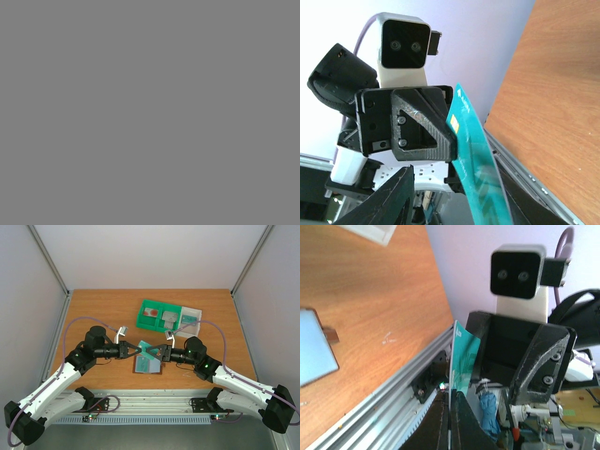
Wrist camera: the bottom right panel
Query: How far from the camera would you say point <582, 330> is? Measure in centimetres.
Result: About 20.7 centimetres.
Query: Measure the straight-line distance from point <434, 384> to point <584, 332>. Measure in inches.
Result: Best guess: 15.4 inches.
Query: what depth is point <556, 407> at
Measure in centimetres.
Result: About 70.7 centimetres.
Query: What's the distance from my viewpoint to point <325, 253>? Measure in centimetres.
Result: 31.3 centimetres from the camera.
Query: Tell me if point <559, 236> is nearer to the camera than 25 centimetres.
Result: no
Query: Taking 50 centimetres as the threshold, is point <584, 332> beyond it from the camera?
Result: no
